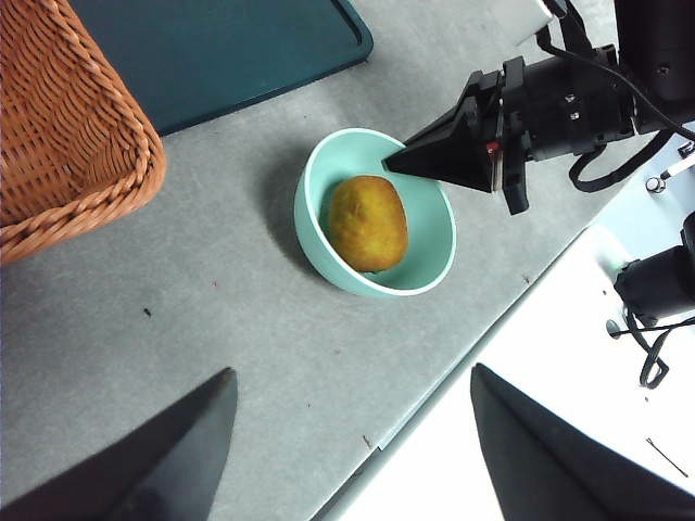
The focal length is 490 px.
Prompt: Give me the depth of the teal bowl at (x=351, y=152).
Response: ~13.9 in

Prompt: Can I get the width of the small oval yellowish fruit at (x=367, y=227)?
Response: ~2.2 in

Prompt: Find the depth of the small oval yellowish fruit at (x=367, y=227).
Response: ~12.8 in

